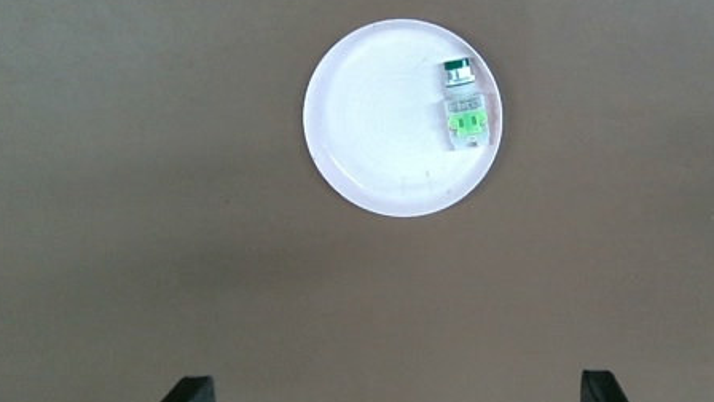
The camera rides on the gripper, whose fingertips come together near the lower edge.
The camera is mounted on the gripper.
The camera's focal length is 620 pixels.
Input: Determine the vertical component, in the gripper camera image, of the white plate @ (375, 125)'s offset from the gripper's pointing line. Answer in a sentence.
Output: In the end effector frame, the vertical misalignment between the approach axis and the white plate @ (375, 125) is 2.0 inches up.
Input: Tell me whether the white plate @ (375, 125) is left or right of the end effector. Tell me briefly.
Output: The white plate @ (375, 125) is positioned to the gripper's left.
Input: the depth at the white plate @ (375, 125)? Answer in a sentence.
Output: Along the camera's viewing axis, the white plate @ (375, 125) is 23.2 inches out.
